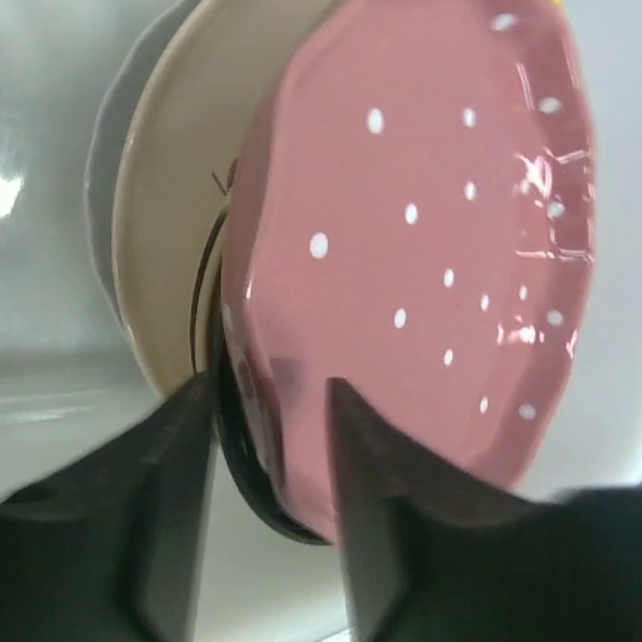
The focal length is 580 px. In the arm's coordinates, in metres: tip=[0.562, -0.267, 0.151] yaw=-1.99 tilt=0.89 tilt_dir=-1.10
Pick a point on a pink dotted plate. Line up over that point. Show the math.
Pink dotted plate: at (409, 245)
Where the gripper would land: (269, 388)
Gap right in the picture ≈ 0.046 m
Gap up in the picture ≈ 0.034 m
Picture right, in the arm's axes = (cos(yaw), sin(yaw)) = (cos(-1.99), sin(-1.99)) = (-0.407, -0.913)
Picture up, in the arm's axes = (-sin(yaw), cos(yaw)) = (0.913, -0.407)
Move = gap right × picture right + gap up × picture up = 0.046 × (-0.407, -0.913) + 0.034 × (0.913, -0.407) = (0.012, -0.056) m
Goal = tip + move = (0.562, -0.267) + (0.012, -0.056) = (0.574, -0.323) m
Length of the move = √(0.012² + (-0.056)²) = 0.057 m
Lined up before moving (within 0.02 m)? 0.057 ≥ 0.02, so no
